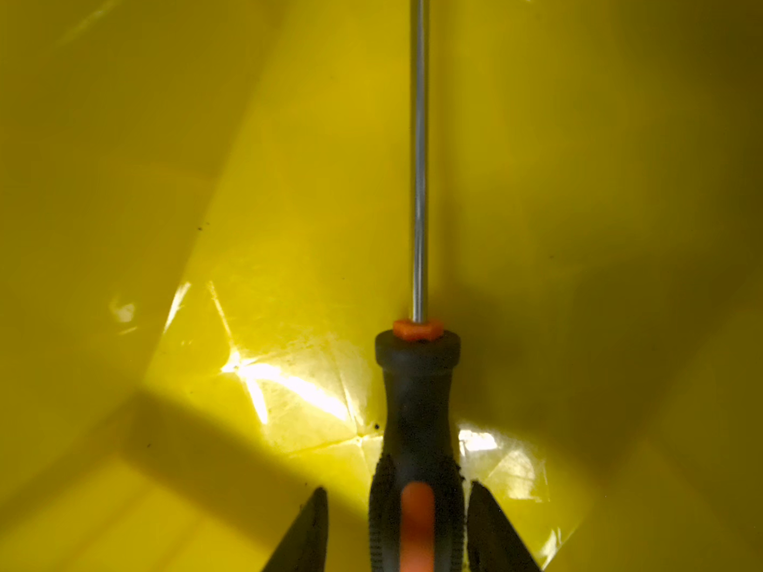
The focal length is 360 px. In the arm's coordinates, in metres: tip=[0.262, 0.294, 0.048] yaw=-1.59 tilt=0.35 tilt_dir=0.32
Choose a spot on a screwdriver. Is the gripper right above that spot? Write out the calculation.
Screwdriver: pixel (417, 415)
Where the gripper would land: (401, 495)
Gap right in the image ≈ 0.004 m
Gap up in the image ≈ 0.020 m
Image right, in the arm's axes = (cos(yaw), sin(yaw)) = (cos(-1.59), sin(-1.59)) = (-0.019, -1.000)
Image up, in the arm's axes = (-sin(yaw), cos(yaw)) = (1.000, -0.019)
Move = gap right × image right + gap up × image up = 0.004 × (-0.019, -1.000) + 0.020 × (1.000, -0.019) = (0.020, -0.004) m
New position = tip + move = (0.262, 0.294) + (0.020, -0.004) = (0.282, 0.290) m
Length of the move = √(0.020² + (-0.004)²) = 0.02040 m
Lined up (within 0.02 m)? 0.02040 ≥ 0.02, so no
